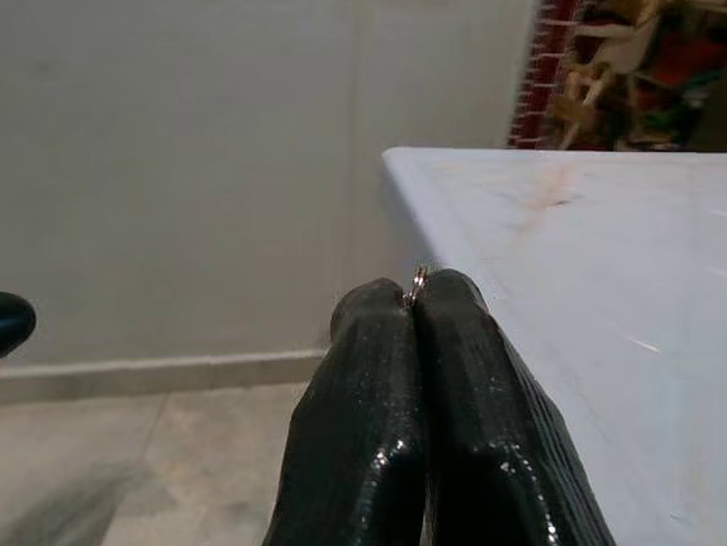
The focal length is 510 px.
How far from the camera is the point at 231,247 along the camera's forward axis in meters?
0.957

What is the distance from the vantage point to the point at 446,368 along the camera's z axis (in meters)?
0.066

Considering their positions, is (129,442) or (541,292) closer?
(541,292)

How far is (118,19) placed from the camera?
0.812 meters

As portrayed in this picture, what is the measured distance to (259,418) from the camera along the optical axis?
1088 mm

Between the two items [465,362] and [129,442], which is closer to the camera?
[465,362]

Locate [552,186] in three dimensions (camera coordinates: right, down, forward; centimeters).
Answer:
(16.0, -7.3, 43.4)

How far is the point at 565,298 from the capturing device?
0.938 feet

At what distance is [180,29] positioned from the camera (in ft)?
2.679

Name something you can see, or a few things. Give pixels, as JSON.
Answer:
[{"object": "ring", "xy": [418, 275]}]

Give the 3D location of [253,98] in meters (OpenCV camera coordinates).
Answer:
(-0.181, -0.289, 0.852)

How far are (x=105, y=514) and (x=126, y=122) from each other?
2.193 feet

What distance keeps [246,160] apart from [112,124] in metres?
0.220

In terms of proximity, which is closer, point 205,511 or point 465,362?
point 465,362

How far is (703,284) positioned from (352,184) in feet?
2.254

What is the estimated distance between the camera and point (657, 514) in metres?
0.164

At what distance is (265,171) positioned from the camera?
2.953 feet

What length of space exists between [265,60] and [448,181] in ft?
1.781
